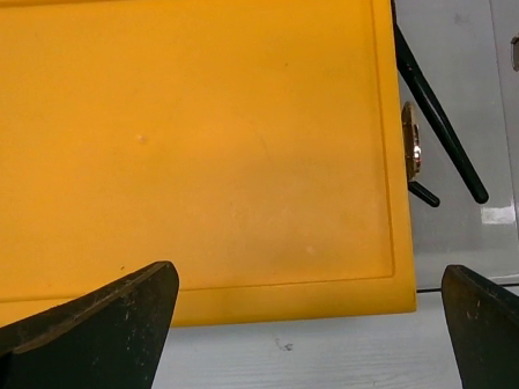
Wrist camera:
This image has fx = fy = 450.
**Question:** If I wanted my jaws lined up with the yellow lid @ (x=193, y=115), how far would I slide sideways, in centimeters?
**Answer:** left 5.4 cm

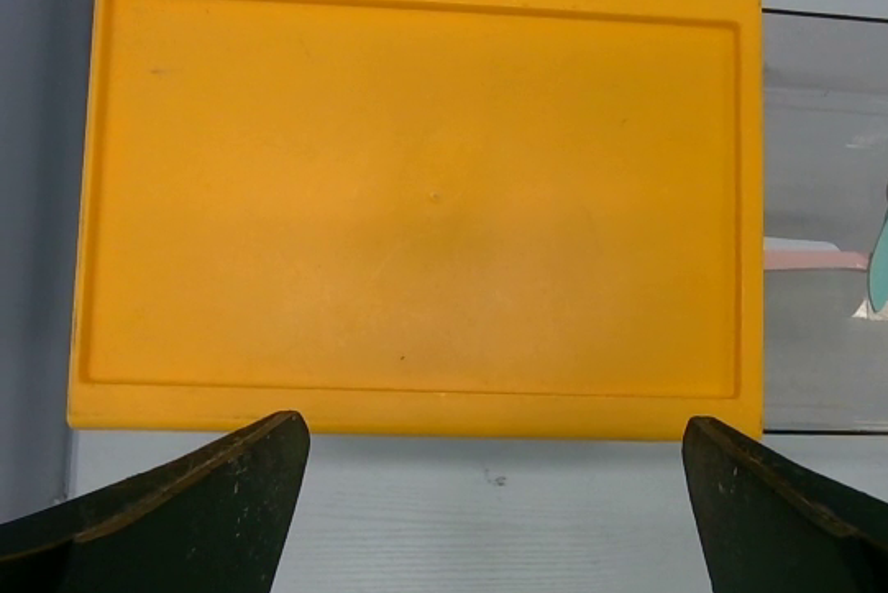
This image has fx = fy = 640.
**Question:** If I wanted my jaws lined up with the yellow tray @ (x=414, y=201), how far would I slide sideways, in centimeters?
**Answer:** left 3.0 cm

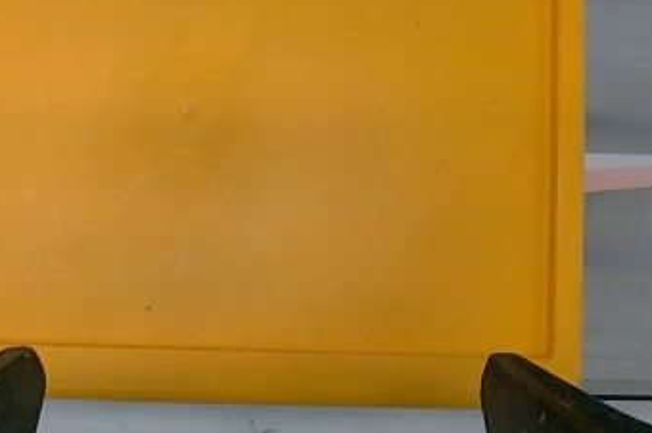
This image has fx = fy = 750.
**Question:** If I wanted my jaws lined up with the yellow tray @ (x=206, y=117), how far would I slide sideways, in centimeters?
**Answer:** left 1.9 cm

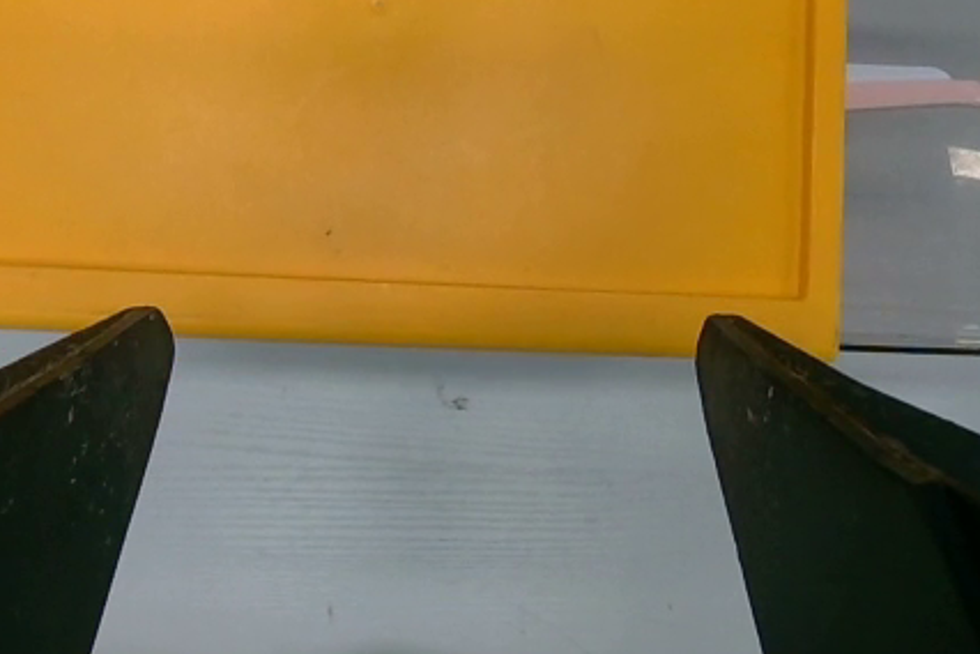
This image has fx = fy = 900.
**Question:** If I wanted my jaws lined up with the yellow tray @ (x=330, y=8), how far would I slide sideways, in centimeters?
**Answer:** left 2.8 cm

